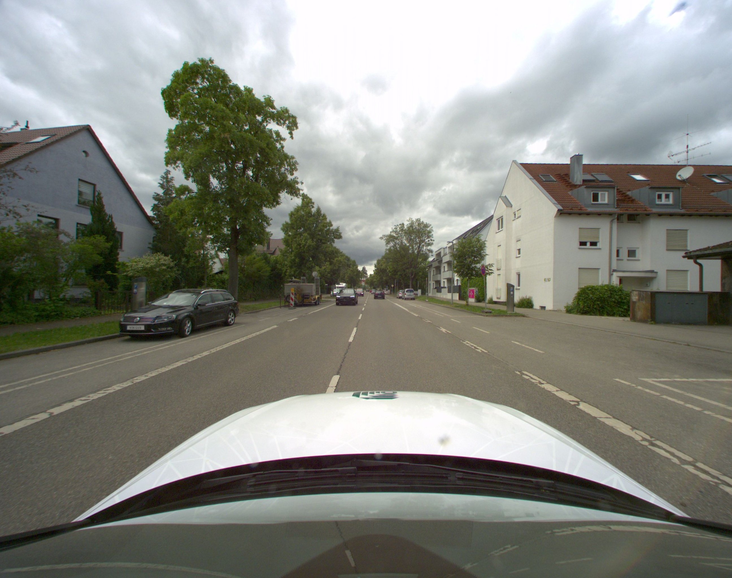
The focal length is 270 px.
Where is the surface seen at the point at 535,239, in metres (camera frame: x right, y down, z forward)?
(12.44, -3.54, 20.69)

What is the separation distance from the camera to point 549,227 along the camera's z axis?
19.1m

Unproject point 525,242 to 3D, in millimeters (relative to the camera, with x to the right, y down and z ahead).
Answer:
(12460, -3615, 22040)

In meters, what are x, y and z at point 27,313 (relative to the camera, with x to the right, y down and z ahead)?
(-12.54, 0.96, 10.00)

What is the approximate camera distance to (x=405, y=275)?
62642 millimetres

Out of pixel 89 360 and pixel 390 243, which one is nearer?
pixel 89 360

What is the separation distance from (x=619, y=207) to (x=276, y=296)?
110 feet

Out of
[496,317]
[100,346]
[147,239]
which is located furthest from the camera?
[147,239]

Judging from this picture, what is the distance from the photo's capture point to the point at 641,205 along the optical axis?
1848cm

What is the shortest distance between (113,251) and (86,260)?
5678 mm

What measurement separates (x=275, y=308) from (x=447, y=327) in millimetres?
15342

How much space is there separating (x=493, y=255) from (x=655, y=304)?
57.5 ft

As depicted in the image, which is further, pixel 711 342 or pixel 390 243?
pixel 390 243

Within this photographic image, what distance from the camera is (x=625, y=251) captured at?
18.9 metres

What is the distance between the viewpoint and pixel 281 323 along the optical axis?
39.8 feet

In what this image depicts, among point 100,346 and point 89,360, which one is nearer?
point 89,360

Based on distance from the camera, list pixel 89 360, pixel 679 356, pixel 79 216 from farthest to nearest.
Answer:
pixel 79 216, pixel 679 356, pixel 89 360

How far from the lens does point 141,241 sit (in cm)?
2304

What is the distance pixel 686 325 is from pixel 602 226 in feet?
33.2

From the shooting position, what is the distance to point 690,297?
1129cm

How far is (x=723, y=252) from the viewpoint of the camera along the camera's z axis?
1074 cm

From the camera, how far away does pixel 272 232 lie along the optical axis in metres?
21.0

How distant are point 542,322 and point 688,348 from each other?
572 cm
